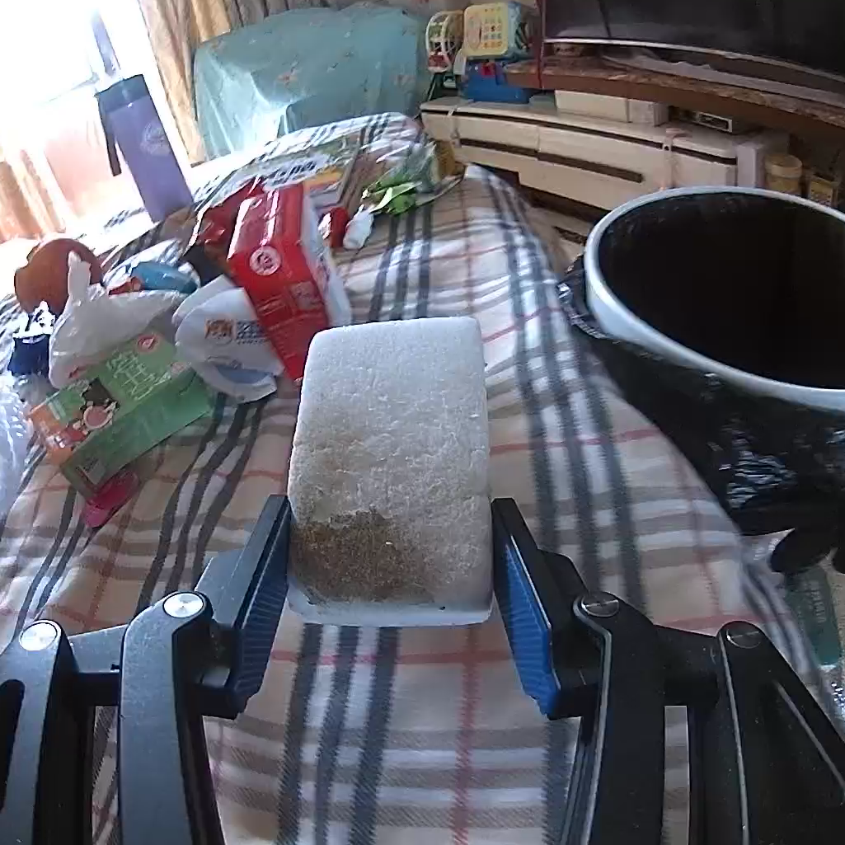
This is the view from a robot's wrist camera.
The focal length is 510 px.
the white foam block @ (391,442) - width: 46 mm.
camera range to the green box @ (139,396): 218 mm.
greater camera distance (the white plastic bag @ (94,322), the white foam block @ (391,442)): The white plastic bag.
